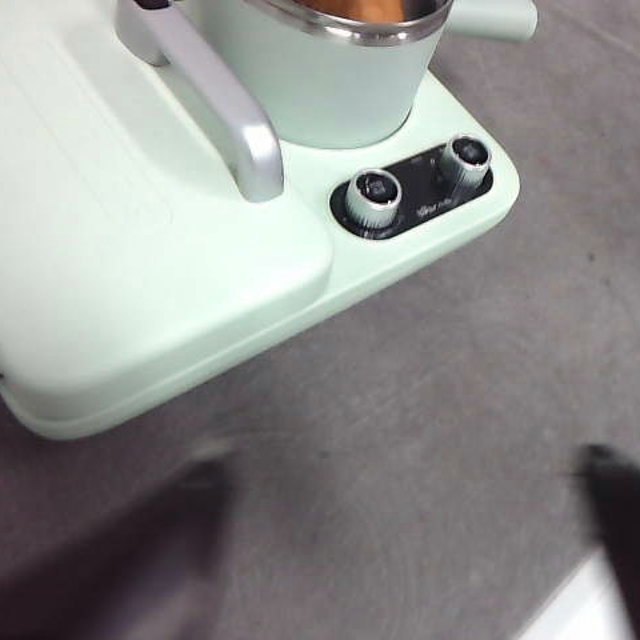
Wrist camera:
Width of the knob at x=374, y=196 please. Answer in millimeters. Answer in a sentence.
The knob at x=374, y=196 measures 32 mm across.

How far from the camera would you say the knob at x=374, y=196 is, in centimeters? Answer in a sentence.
The knob at x=374, y=196 sits 36.9 cm from the camera.

